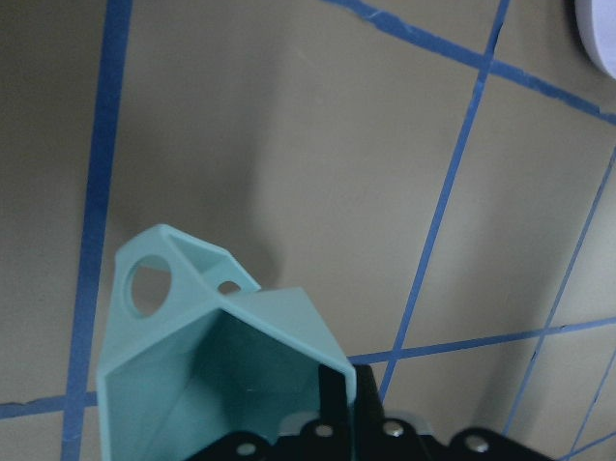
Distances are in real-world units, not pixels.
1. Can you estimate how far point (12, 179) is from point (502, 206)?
About 14.1in apart.
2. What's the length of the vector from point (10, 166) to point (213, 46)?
approx 4.2in
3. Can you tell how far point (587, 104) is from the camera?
The depth is 16.0in.
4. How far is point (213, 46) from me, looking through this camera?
The camera is 8.6in from point (213, 46).
